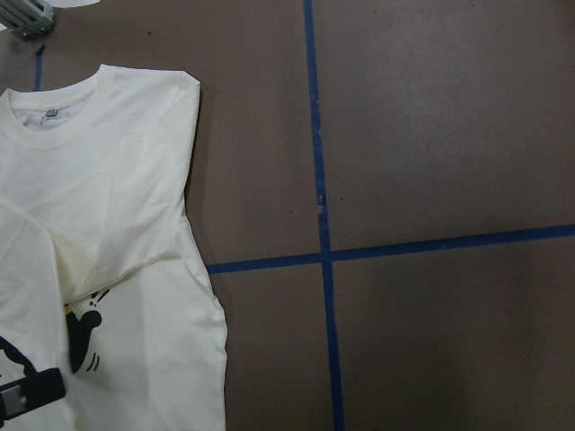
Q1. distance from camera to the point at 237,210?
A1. Roughly 453 mm from the viewpoint.

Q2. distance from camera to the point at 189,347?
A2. Roughly 429 mm from the viewpoint.

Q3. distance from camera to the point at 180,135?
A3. Roughly 483 mm from the viewpoint.

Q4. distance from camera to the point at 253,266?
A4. Roughly 433 mm from the viewpoint.

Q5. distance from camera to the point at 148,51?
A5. Roughly 543 mm from the viewpoint.

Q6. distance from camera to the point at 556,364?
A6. Roughly 338 mm from the viewpoint.

